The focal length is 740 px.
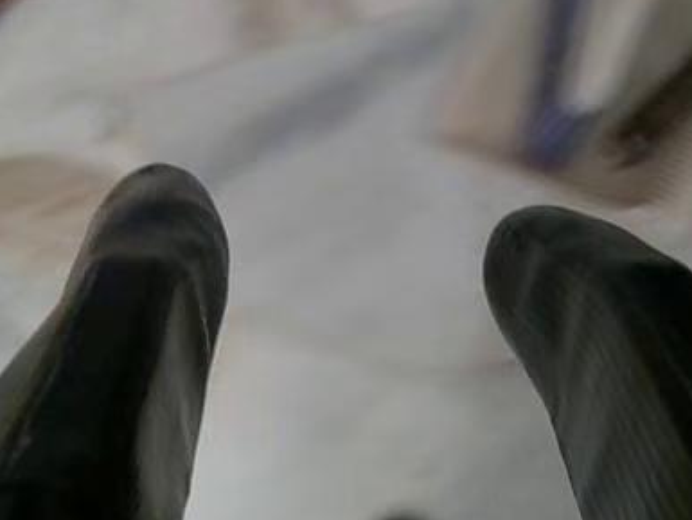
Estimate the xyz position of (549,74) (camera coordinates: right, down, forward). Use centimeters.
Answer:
(18.9, -17.3, 67.1)

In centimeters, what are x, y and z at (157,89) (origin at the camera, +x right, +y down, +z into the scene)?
(-20.1, -18.0, 75.0)

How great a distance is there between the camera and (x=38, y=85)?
2.464 ft

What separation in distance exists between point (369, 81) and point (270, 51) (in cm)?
11.1

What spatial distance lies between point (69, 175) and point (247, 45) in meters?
0.23

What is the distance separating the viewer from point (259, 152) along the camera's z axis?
741 millimetres

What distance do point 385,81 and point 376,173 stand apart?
10.0 centimetres

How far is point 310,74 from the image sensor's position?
0.75 meters

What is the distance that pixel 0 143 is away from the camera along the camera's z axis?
74.5cm

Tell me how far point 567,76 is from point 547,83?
0.214 ft

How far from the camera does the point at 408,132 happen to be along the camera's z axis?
2.444 feet

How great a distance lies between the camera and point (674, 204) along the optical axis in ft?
2.00

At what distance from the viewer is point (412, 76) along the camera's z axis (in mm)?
752

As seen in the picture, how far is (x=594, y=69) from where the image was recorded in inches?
21.53

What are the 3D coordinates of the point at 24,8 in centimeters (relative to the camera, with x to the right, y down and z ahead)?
(-35.3, -27.5, 75.9)

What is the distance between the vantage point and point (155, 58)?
0.75 metres
